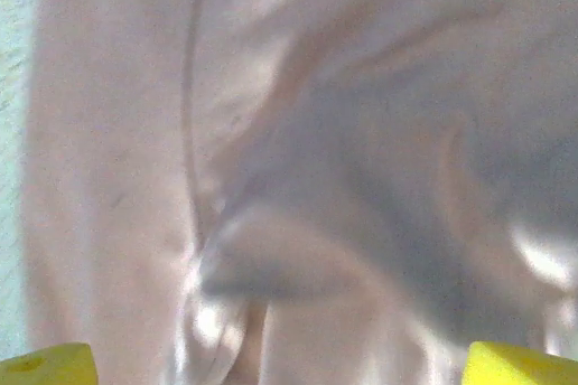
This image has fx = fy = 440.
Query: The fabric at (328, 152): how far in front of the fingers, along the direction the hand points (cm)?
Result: 7.7 centimeters
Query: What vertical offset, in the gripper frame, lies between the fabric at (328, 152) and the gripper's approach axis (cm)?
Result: up 2.0 centimeters
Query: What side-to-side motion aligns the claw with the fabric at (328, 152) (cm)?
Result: right 1.8 centimeters
